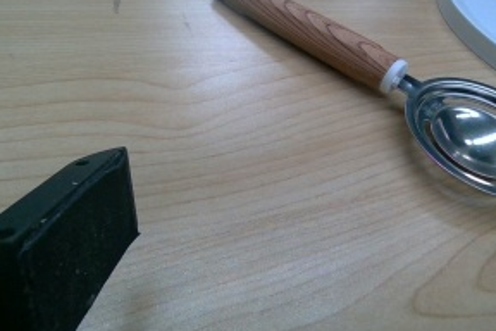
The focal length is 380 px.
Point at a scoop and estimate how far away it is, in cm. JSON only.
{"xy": [472, 124], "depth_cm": 16.6}
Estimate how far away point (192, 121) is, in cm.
15.5
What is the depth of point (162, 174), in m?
0.136
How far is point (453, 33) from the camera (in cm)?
24.4
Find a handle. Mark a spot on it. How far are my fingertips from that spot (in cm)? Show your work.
Where the fingertips would meet: pixel (314, 161), depth ≈ 11.2 cm
Handle: pixel (333, 43), depth ≈ 18.2 cm
Forward = object depth - fingertip depth = 18.2 - 11.2 = 7.0 cm
Right of the fingertips ≈ 1.6 cm
Down from the fingertips ≈ -5.6 cm
Straight-line distance = √(forward² + right² + down²) = √(7.0² + 1.6² + (-5.6)²) = 9.1 cm
